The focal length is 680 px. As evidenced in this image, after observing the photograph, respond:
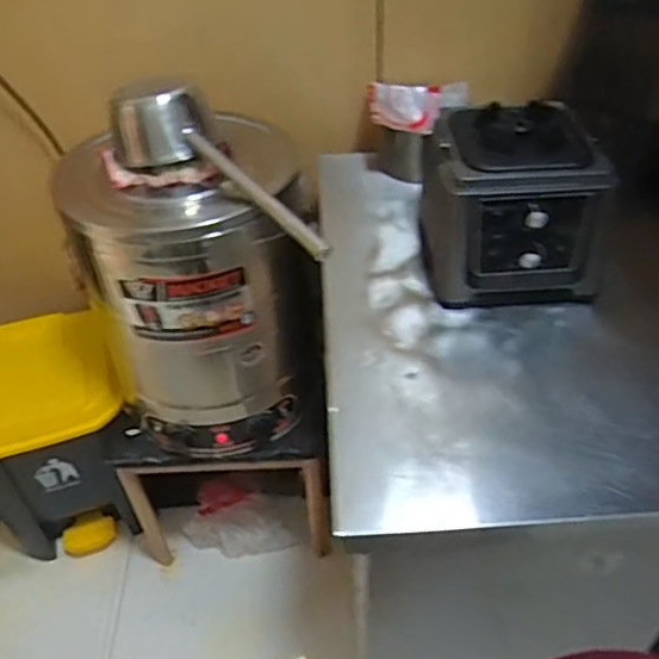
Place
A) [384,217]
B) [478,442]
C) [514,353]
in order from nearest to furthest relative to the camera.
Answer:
[478,442]
[514,353]
[384,217]

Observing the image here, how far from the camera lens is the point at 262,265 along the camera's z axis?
1.124 m

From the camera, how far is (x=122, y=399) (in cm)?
125.7

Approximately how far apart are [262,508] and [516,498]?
0.874 metres

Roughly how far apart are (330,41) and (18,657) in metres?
1.285

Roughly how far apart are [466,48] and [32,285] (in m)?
0.971

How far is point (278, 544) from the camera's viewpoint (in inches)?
58.26

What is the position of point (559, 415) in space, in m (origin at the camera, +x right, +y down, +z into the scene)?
(0.277, 0.103, 0.801)

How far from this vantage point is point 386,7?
113.4 cm

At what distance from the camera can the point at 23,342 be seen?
136.3 centimetres

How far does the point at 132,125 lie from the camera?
3.297 ft

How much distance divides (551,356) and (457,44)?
1.985ft

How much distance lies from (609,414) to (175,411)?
709 mm

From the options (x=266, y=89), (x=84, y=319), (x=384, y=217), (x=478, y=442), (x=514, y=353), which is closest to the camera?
(x=478, y=442)

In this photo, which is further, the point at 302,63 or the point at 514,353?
the point at 302,63

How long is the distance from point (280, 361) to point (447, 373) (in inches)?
17.16

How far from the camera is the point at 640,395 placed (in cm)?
81.1

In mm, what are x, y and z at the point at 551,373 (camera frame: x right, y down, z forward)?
(282, 56, 846)

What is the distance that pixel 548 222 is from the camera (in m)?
0.864

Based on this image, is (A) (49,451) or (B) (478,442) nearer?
(B) (478,442)

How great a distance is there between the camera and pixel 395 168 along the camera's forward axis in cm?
117.2

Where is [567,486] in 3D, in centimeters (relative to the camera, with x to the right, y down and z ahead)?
(26.4, 17.4, 74.0)
